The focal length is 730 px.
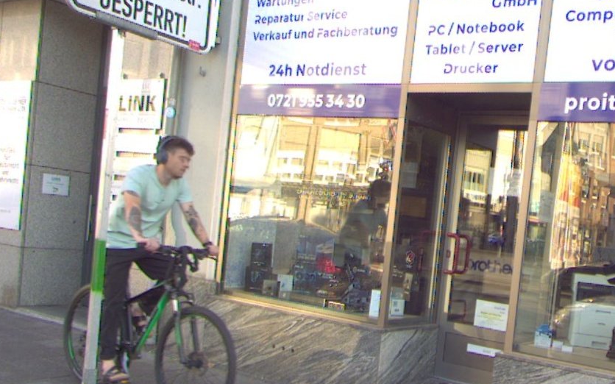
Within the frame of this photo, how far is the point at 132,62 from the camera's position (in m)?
7.53

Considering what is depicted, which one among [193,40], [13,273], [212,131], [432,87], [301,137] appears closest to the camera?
[193,40]

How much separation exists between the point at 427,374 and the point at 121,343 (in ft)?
7.81

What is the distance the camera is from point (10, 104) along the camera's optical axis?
879 centimetres

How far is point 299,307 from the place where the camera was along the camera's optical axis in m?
6.03

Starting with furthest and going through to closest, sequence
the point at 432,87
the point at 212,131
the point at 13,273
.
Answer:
the point at 13,273
the point at 212,131
the point at 432,87

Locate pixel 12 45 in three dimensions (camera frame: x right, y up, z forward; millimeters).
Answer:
(-3156, 1509, 8855)

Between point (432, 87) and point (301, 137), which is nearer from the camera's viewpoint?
point (432, 87)

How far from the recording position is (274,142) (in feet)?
23.1

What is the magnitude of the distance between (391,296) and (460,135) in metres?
1.48

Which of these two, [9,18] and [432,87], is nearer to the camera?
[432,87]

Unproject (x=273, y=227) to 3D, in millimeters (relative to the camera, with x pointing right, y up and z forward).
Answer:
(-302, -329, 7047)

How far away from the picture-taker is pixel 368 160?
8164mm

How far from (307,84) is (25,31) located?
4073 millimetres

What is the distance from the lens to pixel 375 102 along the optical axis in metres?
5.63

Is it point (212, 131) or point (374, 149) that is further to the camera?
point (374, 149)

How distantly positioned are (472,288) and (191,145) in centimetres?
373

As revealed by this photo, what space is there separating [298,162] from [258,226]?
3.71ft

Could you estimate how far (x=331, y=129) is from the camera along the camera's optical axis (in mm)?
8188

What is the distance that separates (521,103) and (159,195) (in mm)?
2782

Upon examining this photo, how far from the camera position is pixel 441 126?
5.83 m

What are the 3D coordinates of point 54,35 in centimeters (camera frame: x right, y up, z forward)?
(-266, 159, 865)

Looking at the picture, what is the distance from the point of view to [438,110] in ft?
19.1
